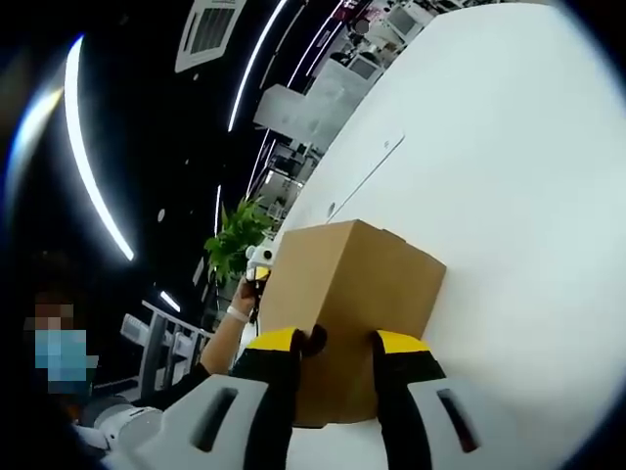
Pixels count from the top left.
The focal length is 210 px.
How far away from the viewer does the point at column 410, row 353 sit? Report lengths in centimetres. Digits only. 8.0
Q: distance between the point at column 429, row 107 and the point at column 382, row 285? Report lengths in centimetres. Digits only. 30.1
Distance of the point at column 391, row 206 from the lens? Report lengths in centimetres. Digits only. 26.5
Give me the depth of the point at column 429, row 107. Report lengths in centimetres. Digits only. 24.8
Which one's nearer, the point at column 443, row 124 or the point at column 321, row 213? point at column 443, row 124
Is it more than 20 cm from the camera to the point at column 382, row 285? (Y/N) N
